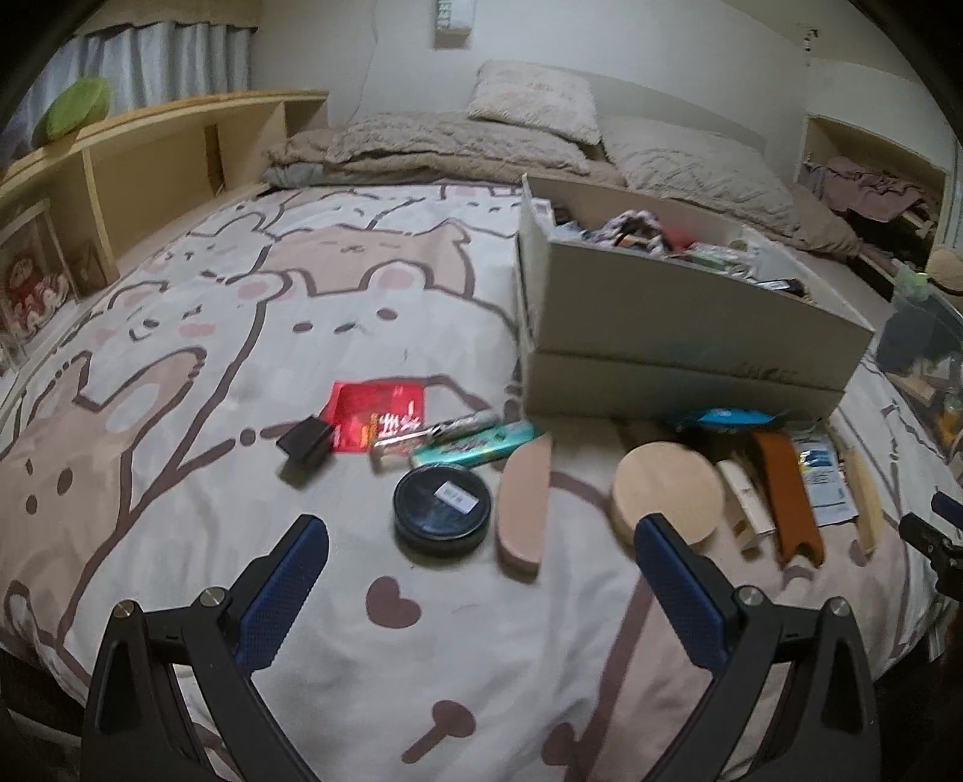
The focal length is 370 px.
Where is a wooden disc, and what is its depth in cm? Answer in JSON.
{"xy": [667, 479], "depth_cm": 18.0}
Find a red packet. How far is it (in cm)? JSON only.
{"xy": [362, 414], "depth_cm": 22.8}
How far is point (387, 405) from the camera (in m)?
0.237
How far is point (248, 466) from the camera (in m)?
0.189
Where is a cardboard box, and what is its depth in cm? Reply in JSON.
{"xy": [623, 332], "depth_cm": 20.1}
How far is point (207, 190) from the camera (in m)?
0.740
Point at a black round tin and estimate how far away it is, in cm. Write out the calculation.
Pixel: (443, 506)
Edges: (394, 510), (491, 510)
Apparent size = 491 − 394 = 97 px
Actual size ≈ 4.6 cm
Distance from the camera = focal length × actual size ÷ apparent size = 370 × 4.6 ÷ 97 = 17.5 cm
